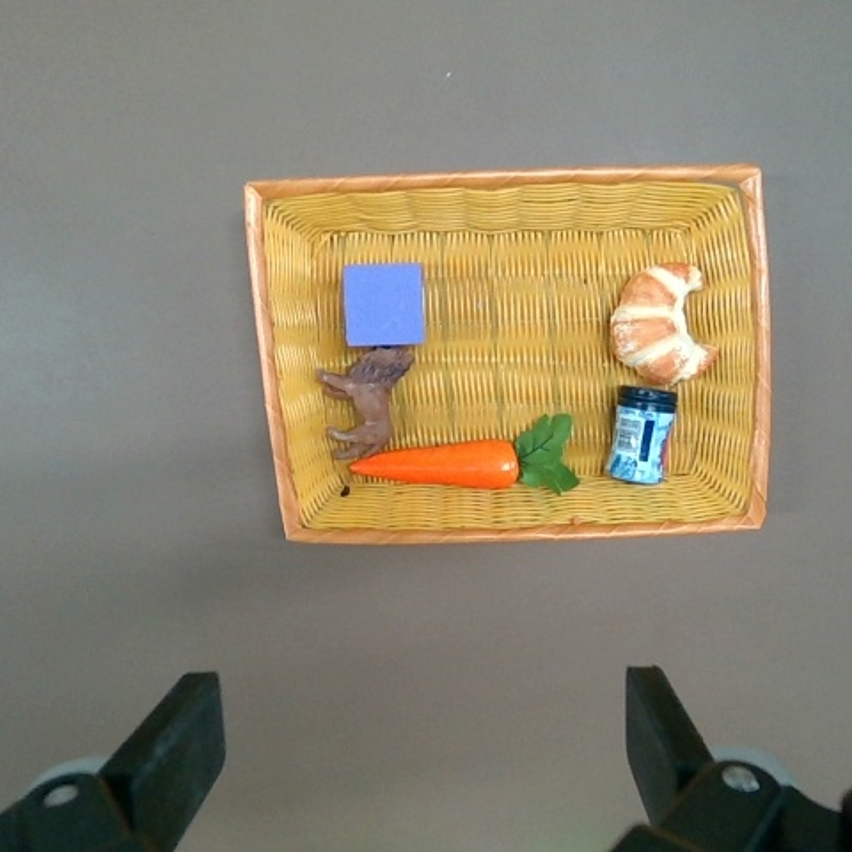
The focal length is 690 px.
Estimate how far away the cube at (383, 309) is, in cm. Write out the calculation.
Real size ≈ 6.1 cm
Edges: (383, 265), (383, 345)
Apparent size = 345 − 265 = 80 px
Distance from the camera = focal length × real size / apparent size = 690 × 6.1 / 80 = 52.6 cm
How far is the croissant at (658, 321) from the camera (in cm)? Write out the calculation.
Real size ≈ 9.5 cm
Edges: (648, 268), (671, 383)
Apparent size = √((671 − 648)² + (383 − 268)²) = 117 px
Distance from the camera = focal length × real size / apparent size = 690 × 9.5 / 117 = 56.0 cm
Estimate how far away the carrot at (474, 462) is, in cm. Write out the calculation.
Real size ≈ 16.6 cm
Edges: (369, 475), (561, 453)
Apparent size = √((561 − 369)² + (475 − 453)²) = 193 px
Distance from the camera = focal length × real size / apparent size = 690 × 16.6 / 193 = 59.3 cm
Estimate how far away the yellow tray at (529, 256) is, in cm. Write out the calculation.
Real size ≈ 39.8 cm
Edges: (261, 363), (768, 347)
Apparent size = √((768 − 261)² + (363 − 347)²) = 507 px
Distance from the camera = focal length × real size / apparent size = 690 × 39.8 / 507 = 54.2 cm
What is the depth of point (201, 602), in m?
0.63
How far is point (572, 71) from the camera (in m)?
0.56
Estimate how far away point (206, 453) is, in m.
0.61
